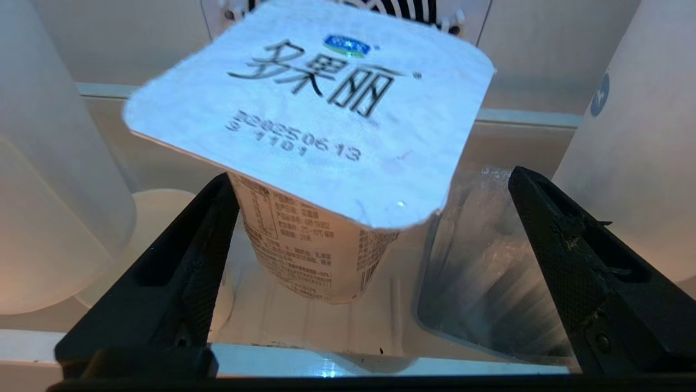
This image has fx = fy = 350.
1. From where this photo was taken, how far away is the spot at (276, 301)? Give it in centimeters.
26.6cm.
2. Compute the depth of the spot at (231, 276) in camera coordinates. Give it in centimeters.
27.8cm.
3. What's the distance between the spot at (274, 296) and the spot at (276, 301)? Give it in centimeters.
0.5cm.
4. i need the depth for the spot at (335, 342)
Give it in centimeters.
25.0cm.
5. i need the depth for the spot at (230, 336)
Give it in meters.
0.251m.
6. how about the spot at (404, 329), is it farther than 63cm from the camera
No.
